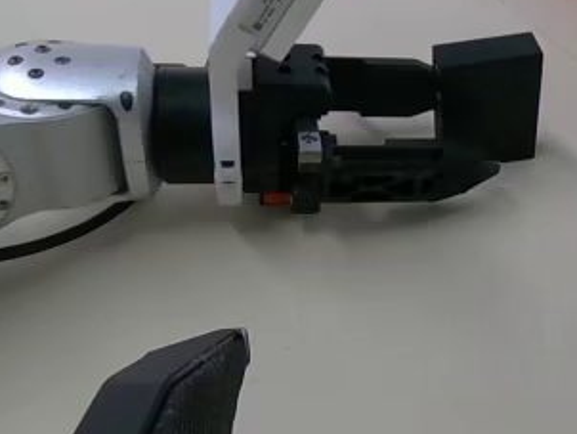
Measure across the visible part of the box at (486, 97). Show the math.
Real size ≈ 4.5 cm
Opposite edges: (438, 97), (539, 97)
Apparent size = 539 − 438 = 101 px
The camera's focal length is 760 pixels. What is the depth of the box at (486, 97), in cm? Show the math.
Distance = focal length × real size / apparent size = 760 × 4.5 / 101 = 33.9 cm
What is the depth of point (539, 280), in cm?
28.5
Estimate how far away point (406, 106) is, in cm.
33.6
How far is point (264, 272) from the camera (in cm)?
29.2
